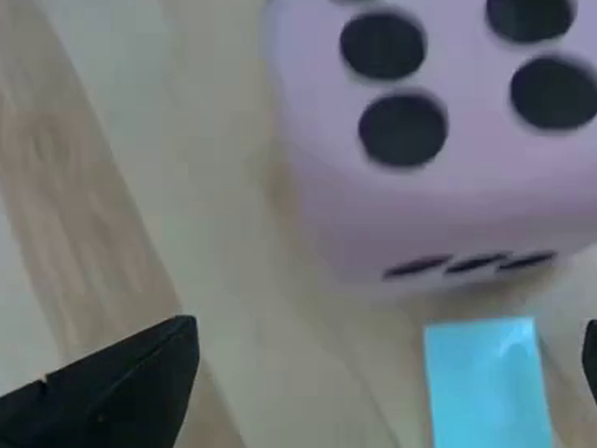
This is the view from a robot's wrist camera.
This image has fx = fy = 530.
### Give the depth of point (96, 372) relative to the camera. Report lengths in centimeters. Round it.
8

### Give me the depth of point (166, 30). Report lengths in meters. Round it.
0.22

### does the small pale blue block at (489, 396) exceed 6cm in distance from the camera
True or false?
True.

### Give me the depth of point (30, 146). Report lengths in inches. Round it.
9

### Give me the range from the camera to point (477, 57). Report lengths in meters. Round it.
0.10

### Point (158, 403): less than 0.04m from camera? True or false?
False.

